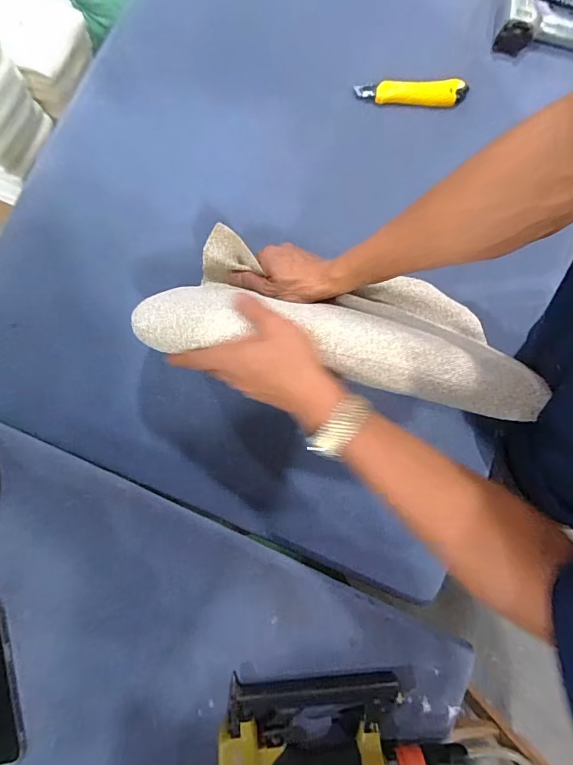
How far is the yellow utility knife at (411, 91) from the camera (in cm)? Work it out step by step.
Opposite edges: (354, 93), (469, 90)
True span across the line of sight ≈ 17.2 cm
Apparent span = sqrt((469 - 354)^2 + (93 - 90)^2) = 115 px
Focal length ≈ 410 px
Depth = focal length * true span / apparent span = 410 * 17.2 / 115 = 61.3 cm
